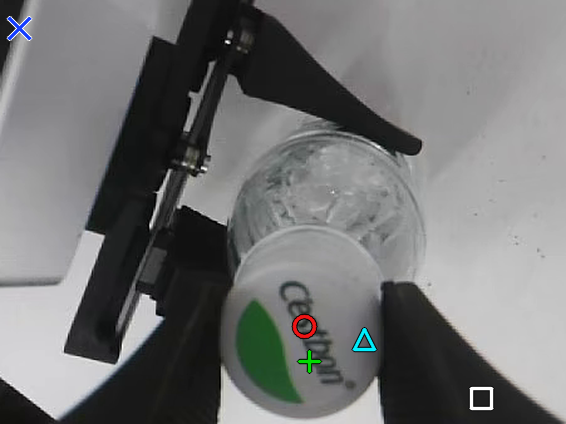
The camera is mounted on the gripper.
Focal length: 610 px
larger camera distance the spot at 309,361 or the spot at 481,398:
spot at 309,361
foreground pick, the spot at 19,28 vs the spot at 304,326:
spot at 19,28
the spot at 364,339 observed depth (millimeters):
113
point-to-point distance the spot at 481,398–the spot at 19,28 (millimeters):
81
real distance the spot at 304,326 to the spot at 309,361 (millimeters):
7
